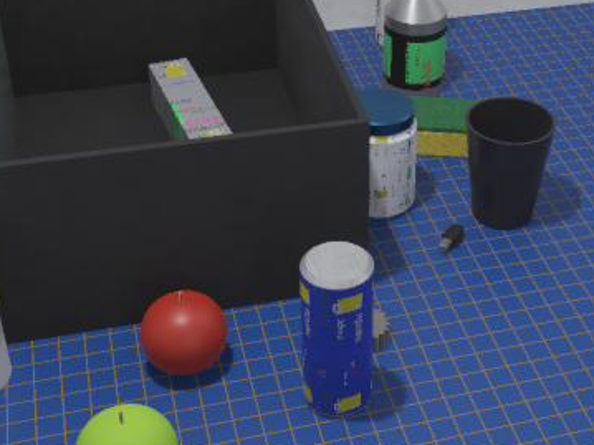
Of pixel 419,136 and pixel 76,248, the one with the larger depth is pixel 419,136.
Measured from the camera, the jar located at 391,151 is 1.028 m away.
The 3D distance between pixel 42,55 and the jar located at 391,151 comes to 0.430 m.
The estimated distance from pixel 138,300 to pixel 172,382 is 0.082 m.
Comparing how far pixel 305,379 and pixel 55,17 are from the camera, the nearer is pixel 305,379.
